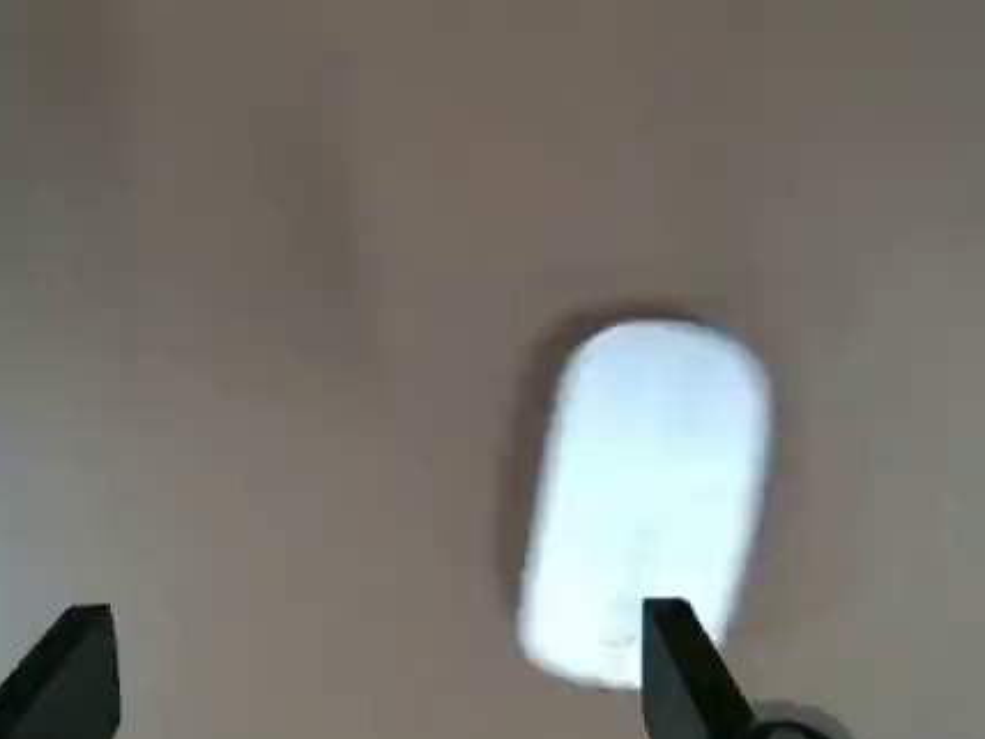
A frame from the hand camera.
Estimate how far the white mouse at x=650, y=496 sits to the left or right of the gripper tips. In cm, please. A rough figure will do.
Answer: My estimate is 7 centimeters to the right.
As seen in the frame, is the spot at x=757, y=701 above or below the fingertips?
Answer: The spot at x=757, y=701 appears below the fingertips in the frame.
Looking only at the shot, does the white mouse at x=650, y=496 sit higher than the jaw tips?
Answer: Yes.
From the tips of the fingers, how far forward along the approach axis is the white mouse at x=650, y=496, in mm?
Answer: 100 millimeters in the pointing direction.
